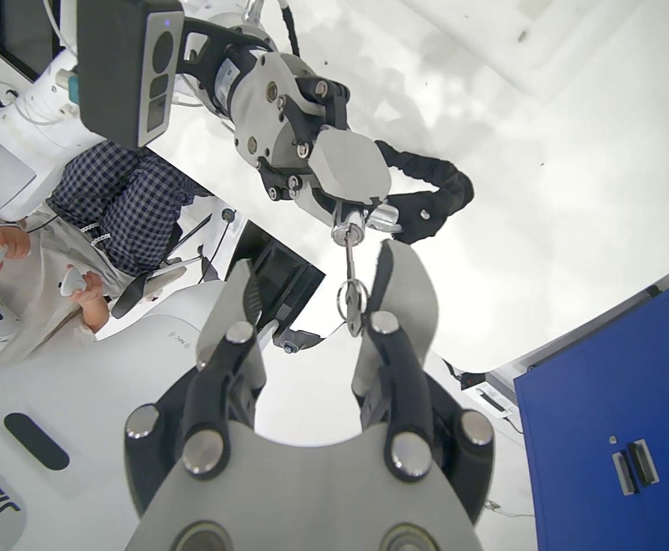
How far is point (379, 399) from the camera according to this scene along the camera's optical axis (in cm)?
7.9

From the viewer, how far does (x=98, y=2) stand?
87 mm

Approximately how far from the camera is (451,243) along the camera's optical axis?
42.8 cm

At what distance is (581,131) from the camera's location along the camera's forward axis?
0.304 meters

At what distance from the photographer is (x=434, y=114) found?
34.1cm

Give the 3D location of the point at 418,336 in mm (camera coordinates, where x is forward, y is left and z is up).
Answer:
(97, -28, -21)

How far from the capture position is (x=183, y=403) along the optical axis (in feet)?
0.243

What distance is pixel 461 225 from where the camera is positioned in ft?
1.338

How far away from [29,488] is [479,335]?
0.591 m

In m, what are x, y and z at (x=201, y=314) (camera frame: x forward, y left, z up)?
(0.488, 0.244, -0.072)

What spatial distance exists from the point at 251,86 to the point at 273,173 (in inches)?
2.37

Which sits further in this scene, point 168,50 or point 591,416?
point 591,416

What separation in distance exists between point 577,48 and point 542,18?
45 millimetres

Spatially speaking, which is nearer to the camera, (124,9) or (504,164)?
(124,9)

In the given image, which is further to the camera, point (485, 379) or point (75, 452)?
point (485, 379)

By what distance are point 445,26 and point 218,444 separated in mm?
381

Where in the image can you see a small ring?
[352,300]

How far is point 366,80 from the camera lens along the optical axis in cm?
34.1
